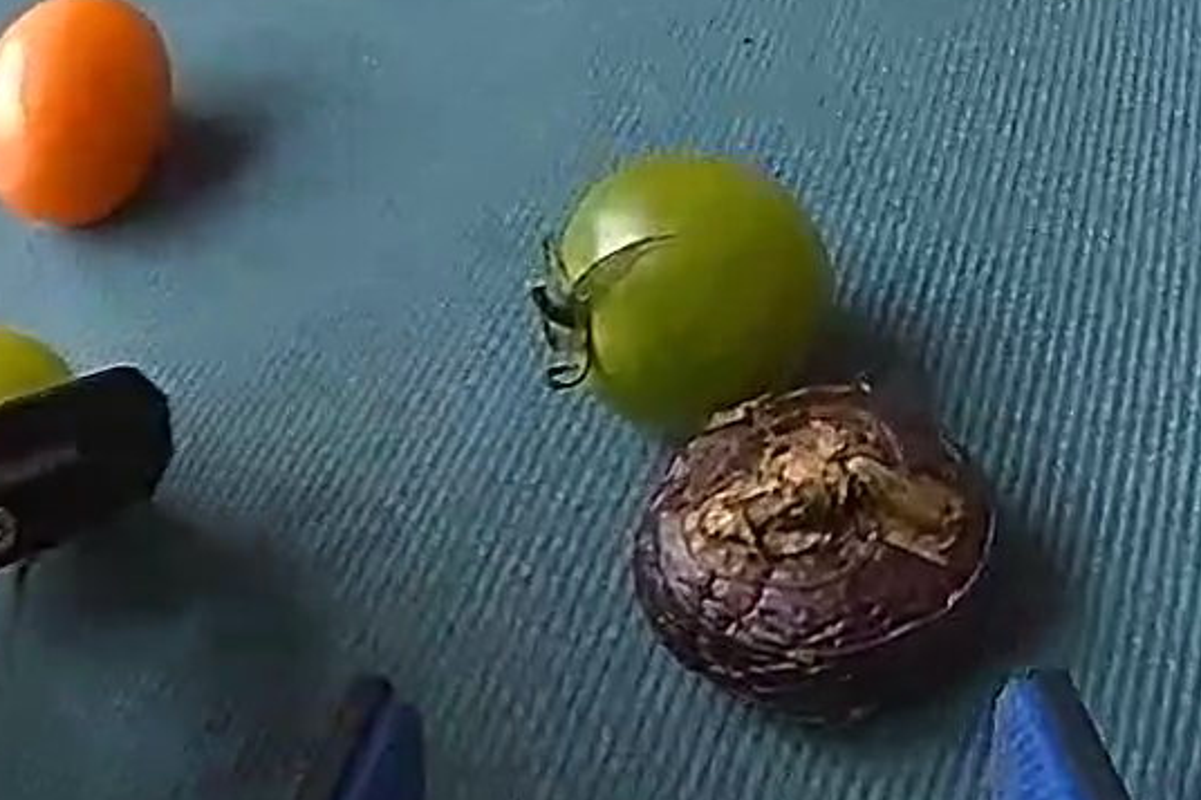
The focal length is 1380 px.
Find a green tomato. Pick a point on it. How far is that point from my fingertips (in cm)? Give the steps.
Where the fingertips would meet: at (720, 733), depth ≈ 12.9 cm
Green tomato: at (691, 283), depth ≈ 16.2 cm
Forward = object depth - fingertip depth = 16.2 - 12.9 = 3.3 cm
Right of the fingertips ≈ -0.3 cm
Down from the fingertips ≈ -4.5 cm
Distance = √(forward² + right² + down²) = √(3.3² + (-0.3)² + (-4.5)²) = 5.6 cm
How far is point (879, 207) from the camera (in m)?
0.208
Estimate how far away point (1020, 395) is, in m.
0.180
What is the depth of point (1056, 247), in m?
0.197
